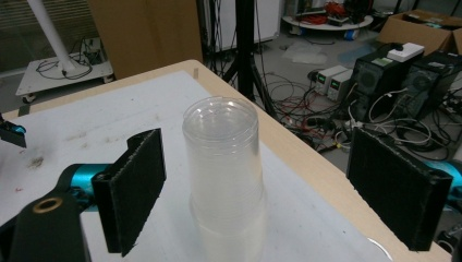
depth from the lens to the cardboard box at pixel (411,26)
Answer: It's 188.3 cm away.
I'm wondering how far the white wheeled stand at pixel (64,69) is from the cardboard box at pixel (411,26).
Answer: They're about 283.9 cm apart.
